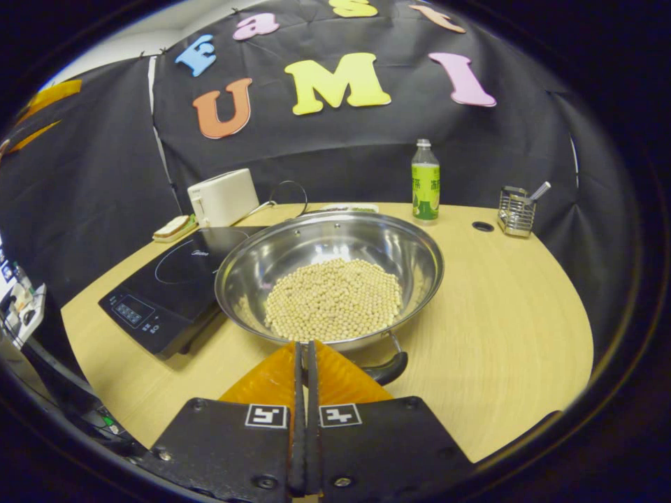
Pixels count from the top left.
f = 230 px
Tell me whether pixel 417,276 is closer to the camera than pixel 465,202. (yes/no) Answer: Yes.
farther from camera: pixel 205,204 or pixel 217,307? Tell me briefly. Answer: Pixel 205,204 is the more distant one.
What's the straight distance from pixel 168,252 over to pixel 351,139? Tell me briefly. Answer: Roughly 67.2 centimetres.
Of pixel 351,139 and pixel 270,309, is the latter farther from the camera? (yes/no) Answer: No.
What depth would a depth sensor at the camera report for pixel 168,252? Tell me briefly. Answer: 39.2 centimetres from the camera.
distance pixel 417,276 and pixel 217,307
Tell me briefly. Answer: My estimate is 25.4 centimetres.
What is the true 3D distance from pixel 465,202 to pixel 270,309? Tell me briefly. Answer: Looks like 73.1 centimetres.
